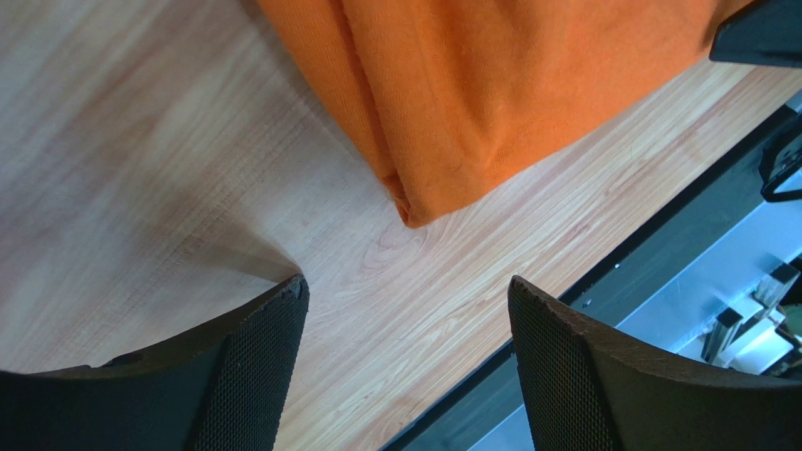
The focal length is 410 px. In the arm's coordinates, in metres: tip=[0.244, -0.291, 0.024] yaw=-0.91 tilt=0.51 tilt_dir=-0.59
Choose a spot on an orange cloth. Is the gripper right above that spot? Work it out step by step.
Orange cloth: pixel (463, 85)
Where the gripper would land: (382, 249)
Error right in the image ≈ 0.018 m
Error up in the image ≈ 0.069 m
Image right, in the arm's axes = (cos(yaw), sin(yaw)) = (cos(-0.91), sin(-0.91)) = (0.614, -0.790)
Image up, in the arm's axes = (-sin(yaw), cos(yaw)) = (0.790, 0.614)
Move = error right * image right + error up * image up = 0.018 * (0.614, -0.790) + 0.069 * (0.790, 0.614) = (0.066, 0.028) m
New position = tip + move = (0.244, -0.291) + (0.066, 0.028) = (0.310, -0.263) m
Length of the move = sqrt(0.066^2 + 0.028^2) = 0.072 m
Lined up (within 0.02 m)? 0.072 >= 0.02, so no
